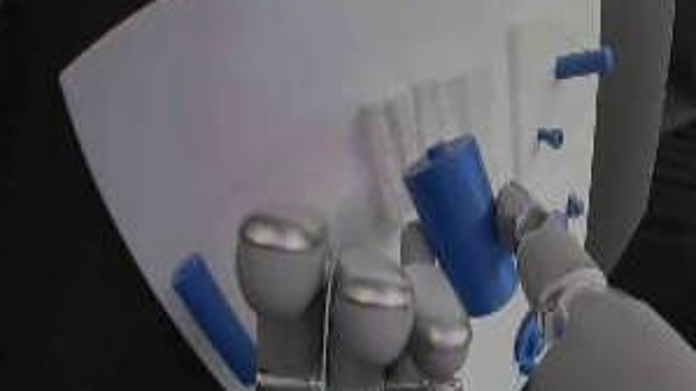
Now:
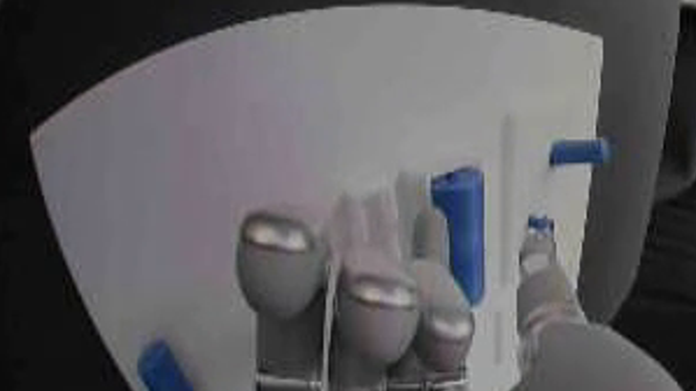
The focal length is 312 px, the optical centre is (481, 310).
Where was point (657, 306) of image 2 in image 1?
[670, 237]
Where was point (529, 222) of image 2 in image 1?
[539, 135]
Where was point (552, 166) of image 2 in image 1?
[558, 79]
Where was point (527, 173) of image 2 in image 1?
[534, 86]
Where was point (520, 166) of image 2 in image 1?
[526, 79]
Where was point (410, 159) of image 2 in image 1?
[422, 70]
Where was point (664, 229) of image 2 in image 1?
[674, 160]
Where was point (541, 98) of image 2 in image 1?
[543, 13]
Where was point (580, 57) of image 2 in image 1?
out of view
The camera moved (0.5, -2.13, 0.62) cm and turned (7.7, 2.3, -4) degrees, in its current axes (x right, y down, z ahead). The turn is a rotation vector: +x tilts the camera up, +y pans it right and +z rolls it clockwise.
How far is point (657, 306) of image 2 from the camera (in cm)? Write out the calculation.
Match in image 1: (670, 237)
Lens distortion: too large to triangulate
Depth ≈ 134.4 cm
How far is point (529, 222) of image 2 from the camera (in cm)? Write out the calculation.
Match in image 1: (539, 135)
Lens distortion: too large to triangulate
Depth ≈ 23.4 cm
